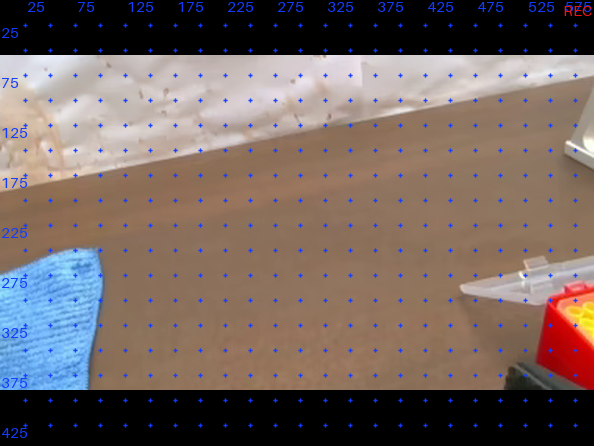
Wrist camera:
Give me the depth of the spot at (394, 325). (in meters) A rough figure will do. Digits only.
0.36
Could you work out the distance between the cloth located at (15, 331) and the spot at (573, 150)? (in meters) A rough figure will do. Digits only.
0.51
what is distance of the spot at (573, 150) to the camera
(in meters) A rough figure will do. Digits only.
0.52
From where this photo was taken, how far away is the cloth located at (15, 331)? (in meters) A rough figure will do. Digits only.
0.36
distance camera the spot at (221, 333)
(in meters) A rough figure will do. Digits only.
0.35
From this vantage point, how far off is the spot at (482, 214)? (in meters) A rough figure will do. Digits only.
0.46
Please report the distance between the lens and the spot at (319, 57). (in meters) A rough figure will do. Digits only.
0.60
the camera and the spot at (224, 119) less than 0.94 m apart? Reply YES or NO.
YES
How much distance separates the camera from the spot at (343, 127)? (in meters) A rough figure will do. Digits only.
0.64
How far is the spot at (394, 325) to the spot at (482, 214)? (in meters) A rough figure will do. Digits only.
0.15
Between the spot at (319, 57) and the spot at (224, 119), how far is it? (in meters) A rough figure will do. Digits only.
0.13
